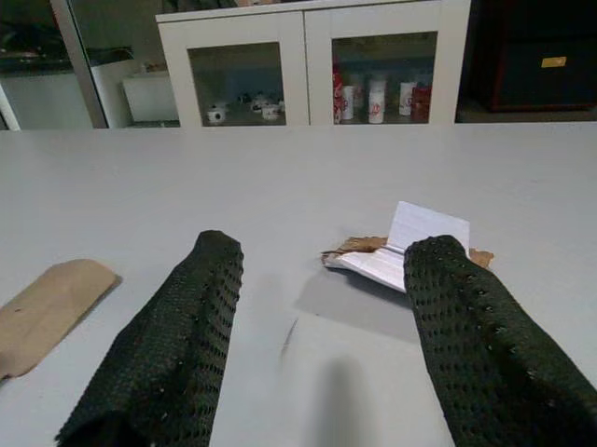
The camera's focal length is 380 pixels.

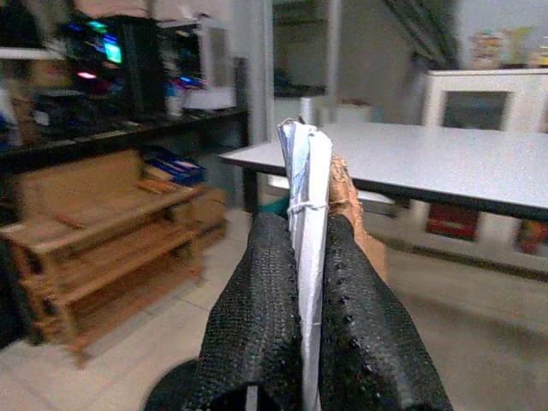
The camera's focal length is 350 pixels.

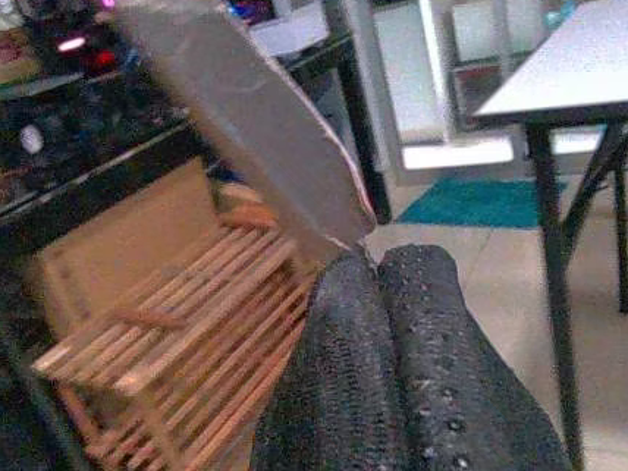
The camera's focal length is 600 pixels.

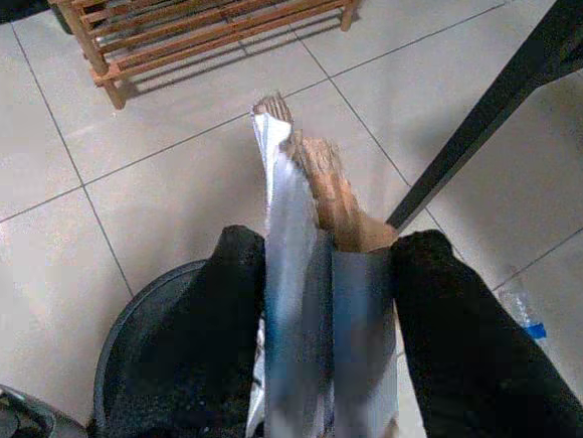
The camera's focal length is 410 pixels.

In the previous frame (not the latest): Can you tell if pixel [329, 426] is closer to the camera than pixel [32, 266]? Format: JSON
{"result": true}
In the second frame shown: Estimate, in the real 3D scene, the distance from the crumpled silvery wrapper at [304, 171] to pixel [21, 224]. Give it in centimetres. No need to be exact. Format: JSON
{"result_cm": 128}
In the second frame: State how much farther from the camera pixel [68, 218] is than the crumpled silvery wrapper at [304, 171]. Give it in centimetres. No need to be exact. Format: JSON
{"result_cm": 99}
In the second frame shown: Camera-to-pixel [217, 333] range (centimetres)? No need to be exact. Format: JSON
{"result_cm": 6}
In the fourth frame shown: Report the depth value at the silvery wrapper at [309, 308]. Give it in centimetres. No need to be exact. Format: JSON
{"result_cm": 8}
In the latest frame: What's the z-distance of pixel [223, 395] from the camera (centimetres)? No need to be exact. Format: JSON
{"result_cm": 6}
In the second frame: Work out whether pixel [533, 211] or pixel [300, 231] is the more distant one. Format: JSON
{"result": "pixel [533, 211]"}
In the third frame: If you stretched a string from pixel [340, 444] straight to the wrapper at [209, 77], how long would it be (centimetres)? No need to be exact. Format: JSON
{"result_cm": 7}
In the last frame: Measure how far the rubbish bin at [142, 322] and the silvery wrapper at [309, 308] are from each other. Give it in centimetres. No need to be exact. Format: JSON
{"result_cm": 45}
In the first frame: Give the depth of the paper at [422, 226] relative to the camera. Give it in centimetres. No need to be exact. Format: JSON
{"result_cm": 24}
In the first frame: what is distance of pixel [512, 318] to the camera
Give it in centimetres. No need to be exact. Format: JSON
{"result_cm": 6}
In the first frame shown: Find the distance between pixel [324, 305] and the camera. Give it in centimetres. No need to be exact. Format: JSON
{"result_cm": 22}
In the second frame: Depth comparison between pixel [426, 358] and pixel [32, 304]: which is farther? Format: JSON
{"result": "pixel [32, 304]"}
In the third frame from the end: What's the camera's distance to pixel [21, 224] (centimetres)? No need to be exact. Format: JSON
{"result_cm": 109}
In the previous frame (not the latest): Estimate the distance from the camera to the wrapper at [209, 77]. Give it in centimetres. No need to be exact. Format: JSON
{"result_cm": 11}
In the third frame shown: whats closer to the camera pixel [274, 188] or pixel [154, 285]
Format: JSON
{"result": "pixel [274, 188]"}
